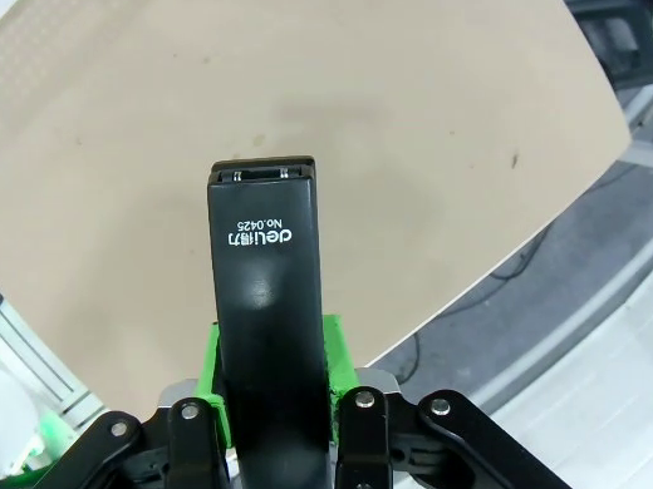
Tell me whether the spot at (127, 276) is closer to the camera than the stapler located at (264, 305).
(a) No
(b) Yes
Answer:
(a)
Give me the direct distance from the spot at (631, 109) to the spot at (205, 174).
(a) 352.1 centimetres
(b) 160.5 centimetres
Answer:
(b)
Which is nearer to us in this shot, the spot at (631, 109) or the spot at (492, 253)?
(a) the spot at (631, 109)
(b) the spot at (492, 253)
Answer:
(b)
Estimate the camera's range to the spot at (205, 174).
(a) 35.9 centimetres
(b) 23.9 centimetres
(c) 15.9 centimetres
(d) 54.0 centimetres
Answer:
(a)
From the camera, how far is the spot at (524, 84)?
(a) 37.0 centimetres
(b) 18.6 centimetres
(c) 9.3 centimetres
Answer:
(a)
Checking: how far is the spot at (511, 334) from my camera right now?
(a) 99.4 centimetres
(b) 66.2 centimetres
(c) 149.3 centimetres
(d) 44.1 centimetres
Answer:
(c)
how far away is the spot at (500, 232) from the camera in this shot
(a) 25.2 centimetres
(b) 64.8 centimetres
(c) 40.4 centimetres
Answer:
(c)
